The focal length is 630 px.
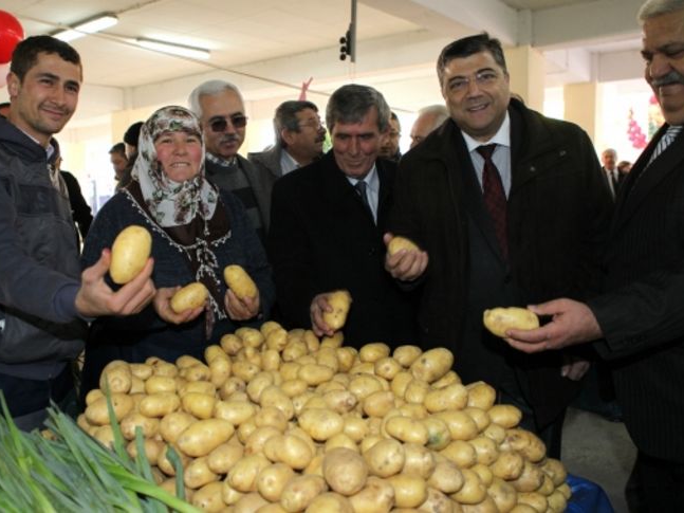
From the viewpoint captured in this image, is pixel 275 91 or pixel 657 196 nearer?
pixel 657 196

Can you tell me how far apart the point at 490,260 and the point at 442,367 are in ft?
1.76

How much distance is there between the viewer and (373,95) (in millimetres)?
2368

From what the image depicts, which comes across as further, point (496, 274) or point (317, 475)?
point (496, 274)

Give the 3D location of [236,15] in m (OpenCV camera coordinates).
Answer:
(-1.27, -2.89, 7.51)

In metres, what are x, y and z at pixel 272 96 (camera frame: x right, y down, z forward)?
(-1.37, -3.13, 12.31)

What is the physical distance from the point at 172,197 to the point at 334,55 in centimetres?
793

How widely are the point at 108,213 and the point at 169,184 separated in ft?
0.72

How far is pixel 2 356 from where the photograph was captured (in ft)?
5.75

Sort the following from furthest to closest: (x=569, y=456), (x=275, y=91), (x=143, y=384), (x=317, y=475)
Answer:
(x=275, y=91)
(x=569, y=456)
(x=143, y=384)
(x=317, y=475)

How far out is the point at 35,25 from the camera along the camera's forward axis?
293 inches

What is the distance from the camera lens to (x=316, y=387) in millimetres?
1542

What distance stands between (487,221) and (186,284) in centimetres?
98

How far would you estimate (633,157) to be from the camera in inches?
532

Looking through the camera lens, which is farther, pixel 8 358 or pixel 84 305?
pixel 8 358

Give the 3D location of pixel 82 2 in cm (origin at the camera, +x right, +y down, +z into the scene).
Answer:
(-279, -273, 669)

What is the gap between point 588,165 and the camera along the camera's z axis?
6.74 feet

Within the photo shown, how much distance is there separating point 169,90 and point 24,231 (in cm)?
1066

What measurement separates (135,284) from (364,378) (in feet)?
1.89

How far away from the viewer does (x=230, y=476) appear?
116 cm

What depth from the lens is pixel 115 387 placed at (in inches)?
57.1

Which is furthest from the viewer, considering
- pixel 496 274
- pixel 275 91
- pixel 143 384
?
pixel 275 91

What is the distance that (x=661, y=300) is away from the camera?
1.45 m
